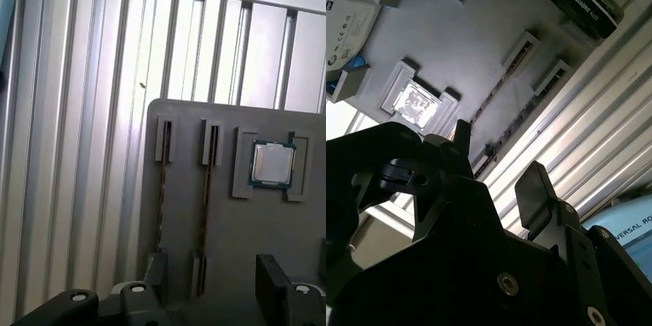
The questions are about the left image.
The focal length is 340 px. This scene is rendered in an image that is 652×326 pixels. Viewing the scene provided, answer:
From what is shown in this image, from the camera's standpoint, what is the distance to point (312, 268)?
0.286 meters

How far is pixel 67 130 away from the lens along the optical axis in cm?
28.1

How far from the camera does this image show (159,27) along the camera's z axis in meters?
0.276

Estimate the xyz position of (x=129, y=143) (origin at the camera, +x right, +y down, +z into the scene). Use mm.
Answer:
(-28, -16, 282)

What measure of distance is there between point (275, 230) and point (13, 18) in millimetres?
273

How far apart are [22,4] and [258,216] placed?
0.256 m

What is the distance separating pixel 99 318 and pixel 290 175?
0.212 meters

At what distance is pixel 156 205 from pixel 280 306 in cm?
17.4

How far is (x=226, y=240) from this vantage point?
28.2cm

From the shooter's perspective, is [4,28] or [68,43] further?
[68,43]

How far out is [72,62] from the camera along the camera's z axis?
27.7 cm

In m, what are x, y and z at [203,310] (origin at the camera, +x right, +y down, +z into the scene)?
(0.036, 0.129, 0.286)

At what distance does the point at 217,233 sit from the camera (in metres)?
0.281

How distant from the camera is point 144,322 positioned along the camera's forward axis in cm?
8.7

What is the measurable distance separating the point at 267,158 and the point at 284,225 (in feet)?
0.208

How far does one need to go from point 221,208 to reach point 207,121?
76mm

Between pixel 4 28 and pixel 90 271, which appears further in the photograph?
pixel 90 271

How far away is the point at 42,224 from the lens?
285 mm

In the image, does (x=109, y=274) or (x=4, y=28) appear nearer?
(x=4, y=28)

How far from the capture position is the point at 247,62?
0.280 m

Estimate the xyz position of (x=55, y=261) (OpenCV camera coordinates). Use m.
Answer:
(-0.090, 0.083, 0.288)
